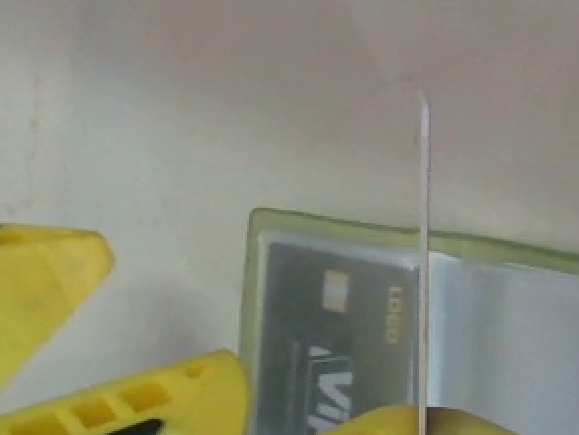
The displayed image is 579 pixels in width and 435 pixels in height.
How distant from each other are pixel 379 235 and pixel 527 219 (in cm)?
5.4

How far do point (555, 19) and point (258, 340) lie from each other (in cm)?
15.8

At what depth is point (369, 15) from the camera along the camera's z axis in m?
0.24

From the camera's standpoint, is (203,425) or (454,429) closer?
(454,429)

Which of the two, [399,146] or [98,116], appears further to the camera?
[98,116]

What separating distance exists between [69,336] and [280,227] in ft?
0.59

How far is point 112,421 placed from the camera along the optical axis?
0.594 ft

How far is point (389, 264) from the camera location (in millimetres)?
239

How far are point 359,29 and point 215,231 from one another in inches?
4.14

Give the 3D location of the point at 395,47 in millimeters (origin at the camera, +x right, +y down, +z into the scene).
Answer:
(32, -51, 236)

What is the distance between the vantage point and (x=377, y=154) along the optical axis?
0.24 m

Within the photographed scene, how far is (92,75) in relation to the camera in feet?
1.30

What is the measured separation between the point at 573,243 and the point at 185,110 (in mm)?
187

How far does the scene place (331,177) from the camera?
261mm

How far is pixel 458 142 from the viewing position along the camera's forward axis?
21.8 cm

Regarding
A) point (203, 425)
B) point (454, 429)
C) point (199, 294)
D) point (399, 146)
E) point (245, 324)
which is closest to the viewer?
point (454, 429)

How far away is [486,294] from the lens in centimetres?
21.0

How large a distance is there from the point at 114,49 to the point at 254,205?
130 mm

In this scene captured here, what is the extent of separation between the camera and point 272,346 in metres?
0.29

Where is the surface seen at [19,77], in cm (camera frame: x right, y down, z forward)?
(-14.9, -7.9, 46.8)

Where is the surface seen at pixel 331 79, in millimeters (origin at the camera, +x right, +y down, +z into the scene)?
(14, -45, 259)

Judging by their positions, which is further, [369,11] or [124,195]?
[124,195]

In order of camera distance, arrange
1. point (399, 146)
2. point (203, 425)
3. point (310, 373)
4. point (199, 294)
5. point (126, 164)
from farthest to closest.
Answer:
point (126, 164) > point (199, 294) > point (310, 373) > point (399, 146) > point (203, 425)
